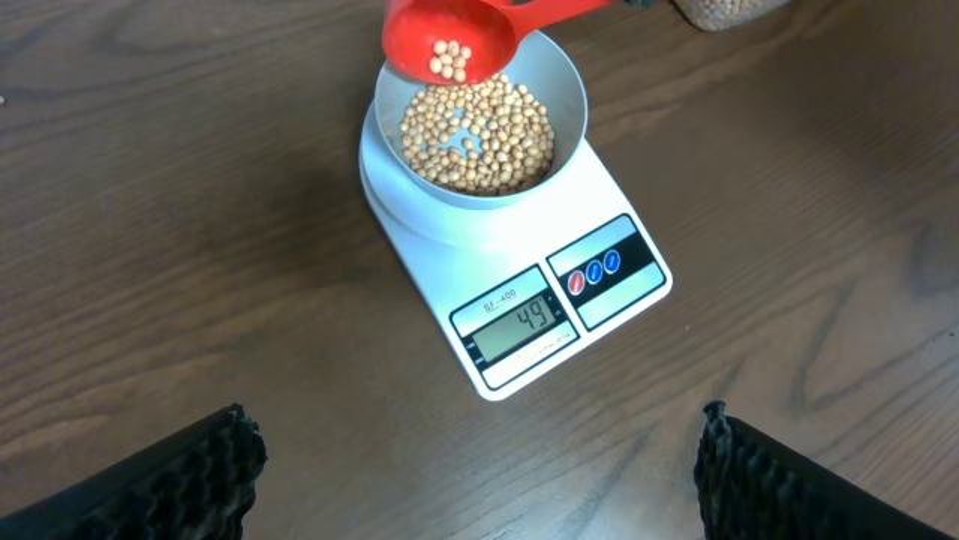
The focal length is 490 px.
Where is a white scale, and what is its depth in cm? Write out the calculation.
Pixel: (537, 270)
Opposite edges: (408, 270), (597, 156)
Size in the image = sqrt((597 - 408)^2 + (270 - 156)^2) = 221 px
True size: about 15.0 cm
Distance = focal length * true size / size in the image = 490 * 15.0 / 221 = 33.3 cm
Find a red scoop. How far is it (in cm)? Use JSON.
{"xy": [481, 23], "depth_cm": 23.5}
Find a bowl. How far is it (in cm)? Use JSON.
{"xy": [541, 68], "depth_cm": 30.0}
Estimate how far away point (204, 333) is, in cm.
30.2
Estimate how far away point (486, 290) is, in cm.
30.5
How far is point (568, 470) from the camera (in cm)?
30.2
